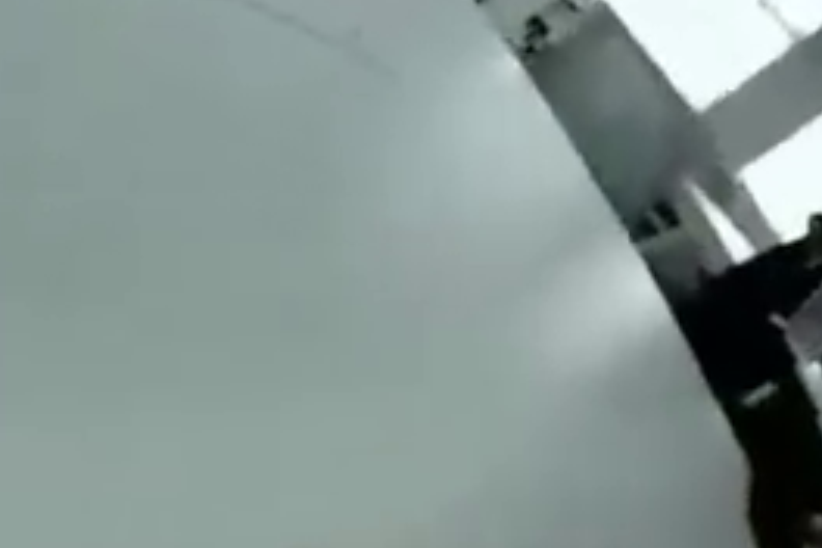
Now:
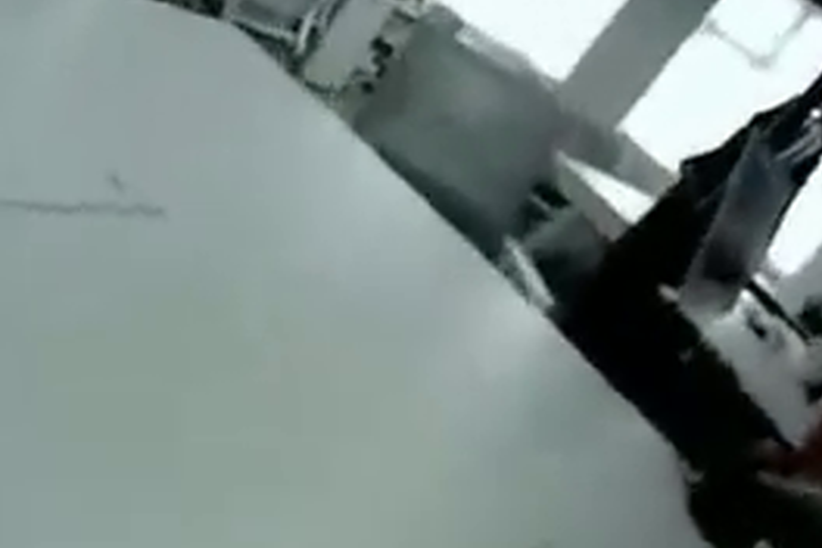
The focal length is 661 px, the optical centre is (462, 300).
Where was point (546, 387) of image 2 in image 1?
[661, 365]
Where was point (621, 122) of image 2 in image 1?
[742, 170]
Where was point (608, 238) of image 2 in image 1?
[708, 271]
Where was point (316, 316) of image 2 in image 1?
[501, 224]
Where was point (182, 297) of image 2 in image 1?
[402, 162]
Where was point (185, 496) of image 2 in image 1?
[393, 324]
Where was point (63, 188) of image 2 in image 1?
[310, 31]
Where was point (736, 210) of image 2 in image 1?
out of view
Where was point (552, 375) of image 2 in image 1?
[666, 357]
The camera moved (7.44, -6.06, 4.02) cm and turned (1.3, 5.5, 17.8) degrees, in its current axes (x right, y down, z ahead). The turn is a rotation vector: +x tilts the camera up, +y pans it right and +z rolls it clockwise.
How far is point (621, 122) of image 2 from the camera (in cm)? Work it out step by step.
In image 1: (742, 170)
Lens distortion: too large to triangulate
Depth ≈ 440.4 cm
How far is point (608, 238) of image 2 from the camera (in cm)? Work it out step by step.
In image 1: (708, 271)
Lens distortion: too large to triangulate
Depth ≈ 204.8 cm
